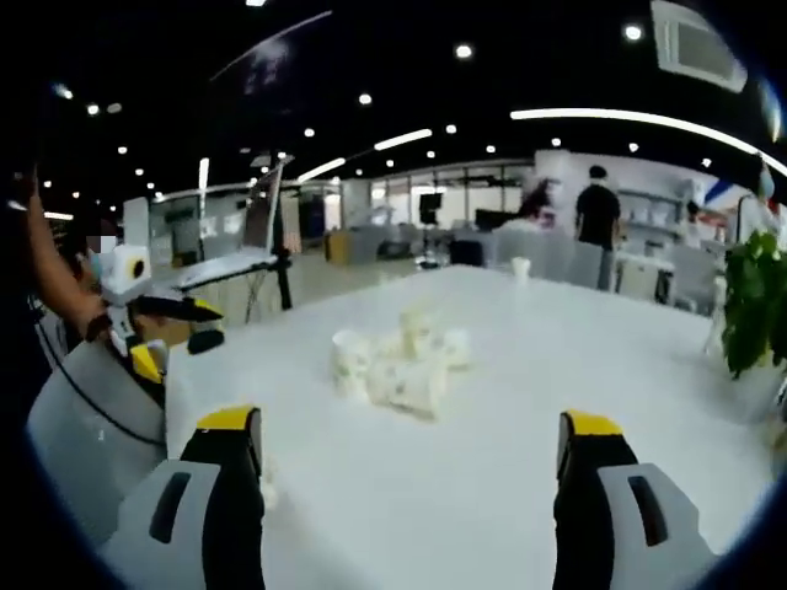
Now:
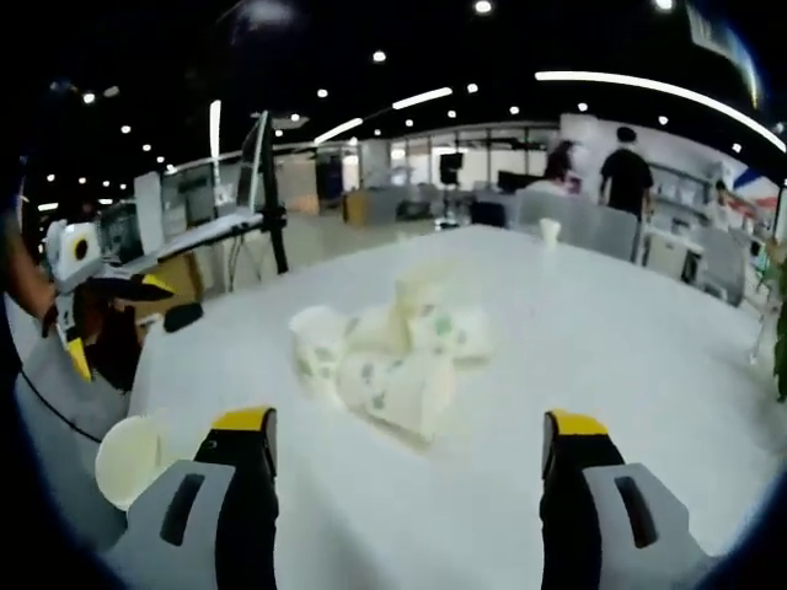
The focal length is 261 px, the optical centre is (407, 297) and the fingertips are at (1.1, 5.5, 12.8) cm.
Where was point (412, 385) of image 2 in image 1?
[422, 379]
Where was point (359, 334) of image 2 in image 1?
[381, 348]
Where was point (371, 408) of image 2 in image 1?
[394, 395]
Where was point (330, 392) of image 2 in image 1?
[359, 389]
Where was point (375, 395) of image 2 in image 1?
[398, 384]
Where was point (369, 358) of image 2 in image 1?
[391, 363]
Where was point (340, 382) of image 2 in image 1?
[369, 380]
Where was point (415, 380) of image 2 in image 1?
[424, 376]
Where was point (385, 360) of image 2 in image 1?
[402, 364]
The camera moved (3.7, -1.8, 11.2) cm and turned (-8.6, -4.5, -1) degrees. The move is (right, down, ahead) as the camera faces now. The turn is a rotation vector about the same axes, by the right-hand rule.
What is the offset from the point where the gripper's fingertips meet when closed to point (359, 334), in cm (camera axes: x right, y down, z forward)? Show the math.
Match in image 1: (381, 348)
Lens distortion: small
With the camera's turn undone = (381, 348) rotated by (8.6, 4.5, 1) degrees = (401, 308)
Shift in x = 401 − 359 = 42 px
Pixels from centre = 401 − 407 = -6 px
Depth = (focal length × move right − pixels from centre × move ahead) / shift = (261 × 3.7 − (-6) × 11.2) / 42 = (965.7 − (-67.2)) / 42 = 1032.9 / 42 = 24.6 cm
Right of the camera = (x − centre x) × depth / focal length = (359 − 407) × 24.6 / 261 = -4.5 cm
Down from the camera = (y − centre y) × depth / focal length = (334 − 297) × 24.6 / 261 = 3.5 cm
From the fingertips = (right, down, depth) − fingertips = (-4.5, 3.5, 24.6) − (1.1, 5.5, 12.8) = (-5.6, -2.0, 11.8) cm
Between the fingers? no
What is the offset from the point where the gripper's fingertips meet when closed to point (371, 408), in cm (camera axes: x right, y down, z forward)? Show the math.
Match in image 1: (394, 395)
Lens distortion: small
With the camera's turn undone = (394, 395) rotated by (8.6, 4.5, 1) degrees = (413, 352)
Shift in y = 352 − 408 = -56 px
Pixels from centre = 352 − 297 = 55 px
Depth = (focal length × move down − pixels from centre × move ahead) / shift = (261 × (-1.8) − 55 × 11.2) / (-56) = (-469.8 − 616) / (-56) = -1085.8 / (-56) = 19.4 cm
Right of the camera ≈ -2.8 cm
Down from the camera ≈ 8.9 cm
From the fingertips = (right, down, depth) − fingertips = (-2.8, 8.9, 19.4) − (1.1, 5.5, 12.8) = (-3.9, 3.4, 6.6) cm
Between the fingers? no
